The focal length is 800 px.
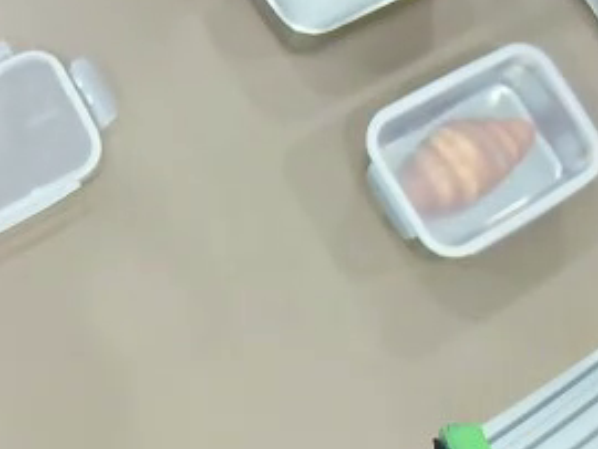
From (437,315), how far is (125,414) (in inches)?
10.55

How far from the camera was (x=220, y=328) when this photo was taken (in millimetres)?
635

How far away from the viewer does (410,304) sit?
0.66 metres

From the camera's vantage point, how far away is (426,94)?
2.116 feet

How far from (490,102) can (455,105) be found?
0.04m

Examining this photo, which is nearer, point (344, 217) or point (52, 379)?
point (52, 379)

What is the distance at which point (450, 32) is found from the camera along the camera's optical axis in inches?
28.72

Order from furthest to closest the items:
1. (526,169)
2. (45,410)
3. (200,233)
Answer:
(526,169) → (200,233) → (45,410)

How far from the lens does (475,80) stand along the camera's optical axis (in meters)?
0.67

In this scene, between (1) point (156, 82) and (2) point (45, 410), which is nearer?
(2) point (45, 410)

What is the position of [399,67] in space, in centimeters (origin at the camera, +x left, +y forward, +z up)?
(-9.2, 71.3, 14.1)

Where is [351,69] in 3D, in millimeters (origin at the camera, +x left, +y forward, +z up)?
(-48, 705, 137)

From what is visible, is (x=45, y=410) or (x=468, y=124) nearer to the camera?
(x=45, y=410)

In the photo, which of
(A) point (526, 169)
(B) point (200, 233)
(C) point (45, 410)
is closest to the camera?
(C) point (45, 410)

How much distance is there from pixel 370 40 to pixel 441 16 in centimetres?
7.7

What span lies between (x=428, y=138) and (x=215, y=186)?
18.2 centimetres

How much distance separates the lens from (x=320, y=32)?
0.65 meters

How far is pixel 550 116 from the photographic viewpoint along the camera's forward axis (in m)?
0.68

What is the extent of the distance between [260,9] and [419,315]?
0.996 feet

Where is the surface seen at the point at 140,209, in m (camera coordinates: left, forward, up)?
(0.129, 0.649, 0.013)

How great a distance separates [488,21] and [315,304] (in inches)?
12.61

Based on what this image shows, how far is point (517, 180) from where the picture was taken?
0.70 m

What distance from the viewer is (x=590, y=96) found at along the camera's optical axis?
2.415 ft
